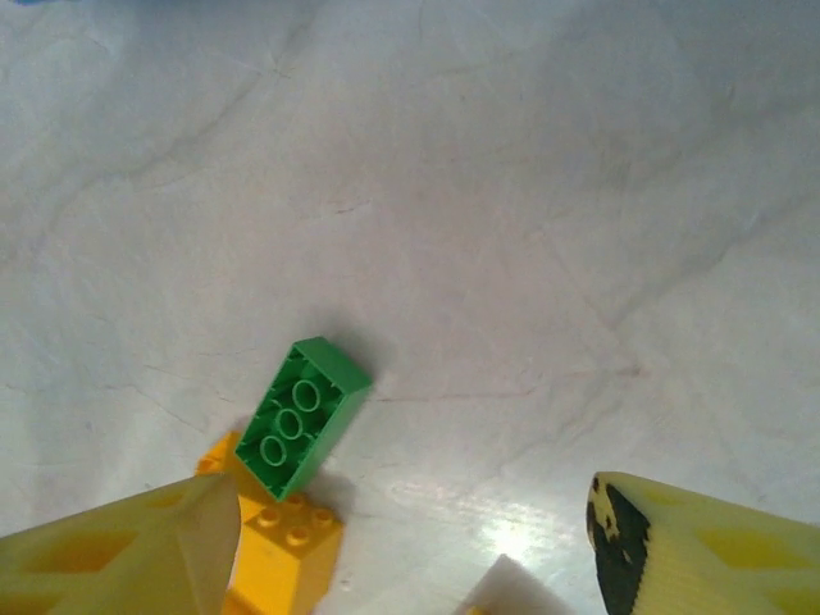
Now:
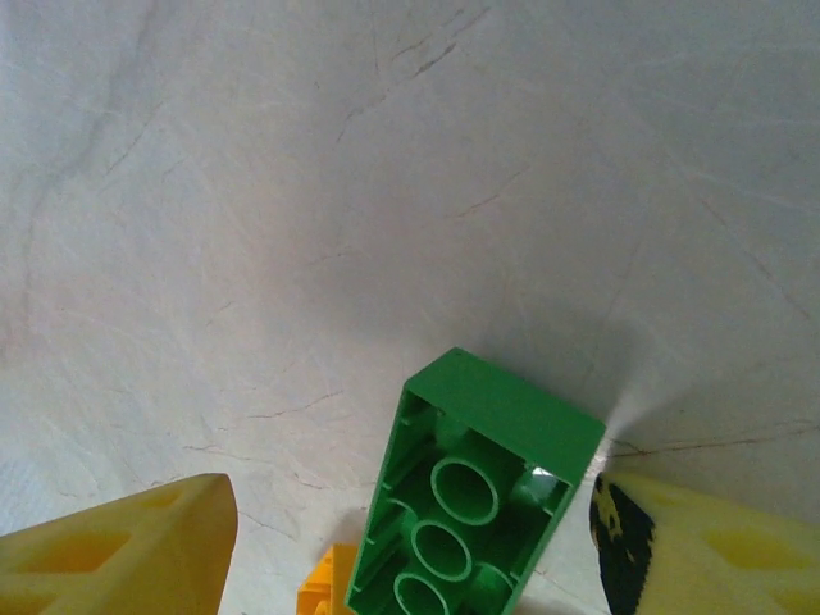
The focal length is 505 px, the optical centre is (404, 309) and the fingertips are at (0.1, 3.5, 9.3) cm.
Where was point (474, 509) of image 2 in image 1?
[309, 404]
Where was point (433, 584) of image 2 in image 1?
[281, 441]
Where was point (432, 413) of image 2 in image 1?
[302, 359]
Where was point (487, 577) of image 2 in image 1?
[305, 438]
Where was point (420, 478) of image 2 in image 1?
[288, 389]
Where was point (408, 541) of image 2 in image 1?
[275, 420]
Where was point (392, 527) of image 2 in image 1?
[269, 414]
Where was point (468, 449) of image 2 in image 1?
[312, 378]
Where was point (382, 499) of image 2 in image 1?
[268, 399]
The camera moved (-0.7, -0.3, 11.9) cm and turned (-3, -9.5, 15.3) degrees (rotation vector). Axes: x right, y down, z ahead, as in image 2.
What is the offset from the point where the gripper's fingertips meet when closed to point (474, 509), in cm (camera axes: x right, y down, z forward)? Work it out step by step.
Same point in image 1: (309, 404)
Lens distortion: small
Without the rotation = (309, 404) rotated by (3, 9.5, -15.3) degrees = (418, 386)
Shift in y = 386 - 509 = -123 px
Pixels from centre = 386 - 309 = 77 px
Depth = (focal length * move down - pixels from centre * move ahead) / shift = (505 * (-0.3) - 77 * 11.9) / (-123) = (-151.5 - 916.3) / (-123) = -1067.8 / (-123) = 8.7 cm
Right of the camera = (x - centre x) * depth / focal length = (474 - 404) * 8.7 / 505 = 1.2 cm
Down from the camera = (y - centre y) * depth / focal length = (509 - 309) * 8.7 / 505 = 3.4 cm
From the fingertips = (right, down, depth) - fingertips = (1.2, 3.4, 8.7) - (0.1, 3.5, 9.3) = (1.1, -0.1, -0.6) cm
Between the fingers? yes
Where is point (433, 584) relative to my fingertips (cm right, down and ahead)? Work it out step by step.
Same point in image 1: (281, 441)
Lens distortion: small
Without the rotation = (281, 441) rotated by (3, 9.5, -15.3) degrees = (401, 427)
Shift in y = 427 - 584 = -157 px
Pixels from centre = 427 - 309 = 118 px
Depth = (focal length * move down - pixels from centre * move ahead) / shift = (505 * (-0.3) - 118 * 11.9) / (-157) = (-151.5 - 1404.2) / (-157) = -1555.7 / (-157) = 9.9 cm
Right of the camera = (x - centre x) * depth / focal length = (433 - 404) * 9.9 / 505 = 0.6 cm
Down from the camera = (y - centre y) * depth / focal length = (584 - 309) * 9.9 / 505 = 5.4 cm
From the fingertips = (right, down, depth) - fingertips = (0.6, 5.4, 9.9) - (0.1, 3.5, 9.3) = (0.5, 1.9, 0.6) cm
Between the fingers? no
